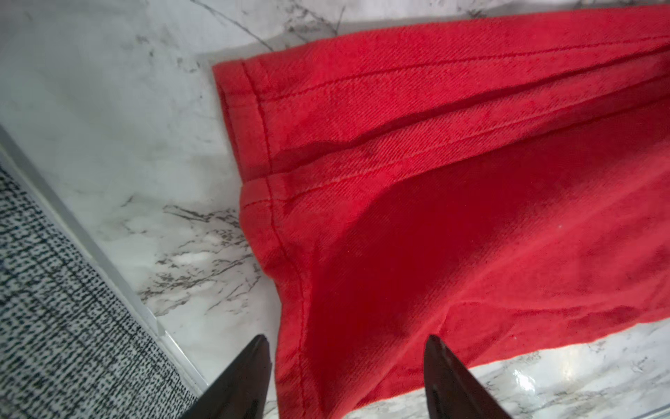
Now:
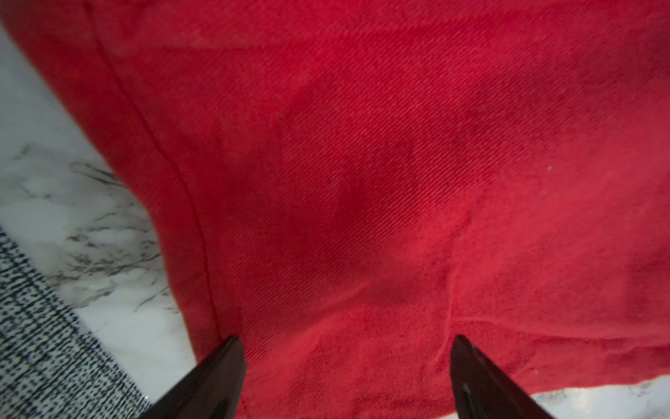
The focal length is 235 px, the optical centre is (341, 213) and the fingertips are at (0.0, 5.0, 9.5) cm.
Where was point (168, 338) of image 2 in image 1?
[229, 334]
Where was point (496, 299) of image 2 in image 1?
[482, 284]
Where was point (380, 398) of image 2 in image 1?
[397, 369]
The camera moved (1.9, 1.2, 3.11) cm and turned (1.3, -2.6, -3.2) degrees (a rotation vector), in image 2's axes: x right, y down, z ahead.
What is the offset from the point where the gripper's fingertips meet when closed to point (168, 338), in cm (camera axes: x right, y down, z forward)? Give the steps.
In image 1: (229, 334)
Lens distortion: small
Without the rotation = (229, 334) rotated by (-1.3, 2.6, 3.2) degrees = (234, 332)
Parallax in x = 234 - 168 = 66 px
Pixels from centre = 234 - 341 = -107 px
Depth = (focal length × move right - pixels from centre × move ahead) / parallax = (235 × 1.9 - (-107) × 3.11) / 66 = (446.5 - (-332.77)) / 66 = 779.27 / 66 = 11.8 cm
Right of the camera ≈ -8.8 cm
Down from the camera ≈ 5.9 cm
Offset = (right, down, depth) - fingertips = (-8.8, 5.9, 11.8) - (0.0, 5.0, 9.5) = (-8.8, 0.9, 2.3) cm
Is that point where the fingertips would close? no
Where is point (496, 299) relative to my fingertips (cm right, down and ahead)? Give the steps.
In image 1: (482, 284)
Lens distortion: small
Without the rotation = (482, 284) rotated by (-1.3, 2.6, 3.2) degrees = (494, 300)
Parallax in x = 494 - 496 = -2 px, too small to triangulate
Depth ≈ 11.6 cm
Right of the camera ≈ 7.6 cm
Down from the camera ≈ 4.0 cm
Offset = (right, down, depth) - fingertips = (7.6, 4.0, 11.6) - (0.0, 5.0, 9.5) = (7.6, -1.0, 2.1) cm
Is that point where the fingertips would close? no
